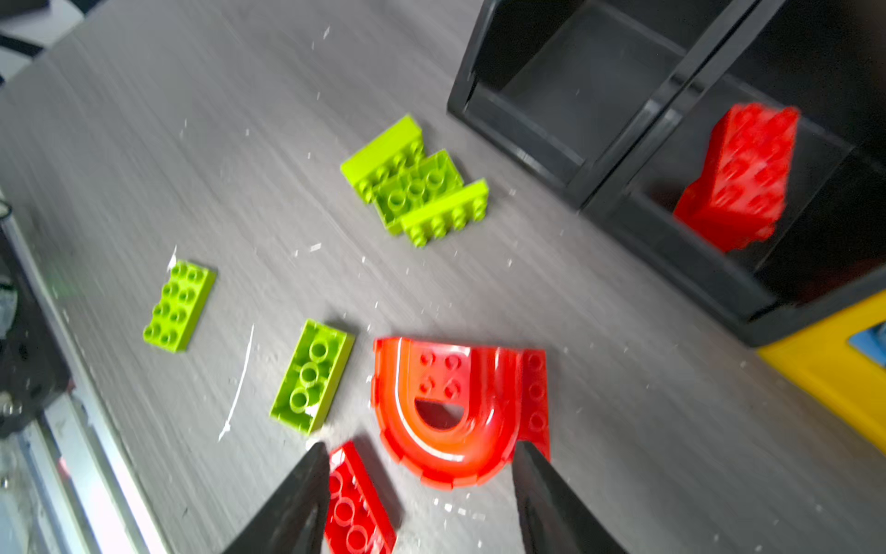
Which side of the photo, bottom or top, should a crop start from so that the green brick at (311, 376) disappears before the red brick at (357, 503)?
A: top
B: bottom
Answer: A
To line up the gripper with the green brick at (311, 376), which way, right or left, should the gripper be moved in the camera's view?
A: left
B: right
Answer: A
